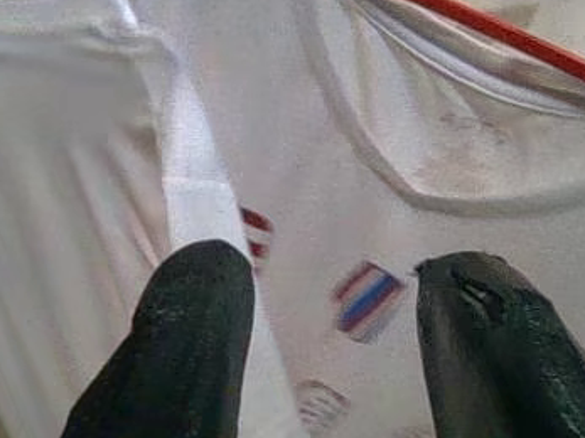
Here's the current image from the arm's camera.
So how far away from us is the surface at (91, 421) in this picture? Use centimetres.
Approx. 6.6 centimetres.

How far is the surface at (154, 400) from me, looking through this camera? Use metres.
Approx. 0.066 metres.

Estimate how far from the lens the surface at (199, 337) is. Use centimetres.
Approx. 7.4 centimetres.

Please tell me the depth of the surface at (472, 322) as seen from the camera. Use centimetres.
Approx. 8.0 centimetres.

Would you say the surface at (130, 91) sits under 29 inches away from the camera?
Yes.

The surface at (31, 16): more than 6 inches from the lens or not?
Yes.

